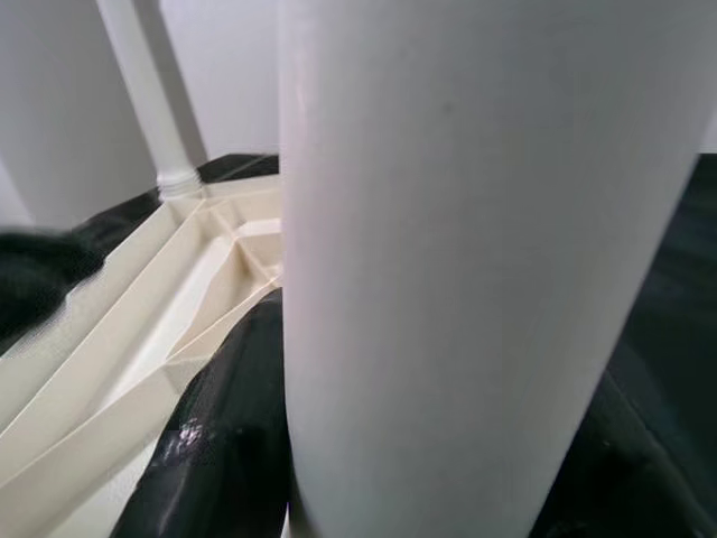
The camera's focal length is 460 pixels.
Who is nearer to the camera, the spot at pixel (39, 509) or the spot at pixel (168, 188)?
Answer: Closer: the spot at pixel (39, 509)
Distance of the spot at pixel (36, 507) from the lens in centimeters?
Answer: 24.3 cm, roughly.
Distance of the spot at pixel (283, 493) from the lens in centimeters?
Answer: It's about 6.2 cm away.
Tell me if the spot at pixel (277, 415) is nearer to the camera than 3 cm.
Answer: No
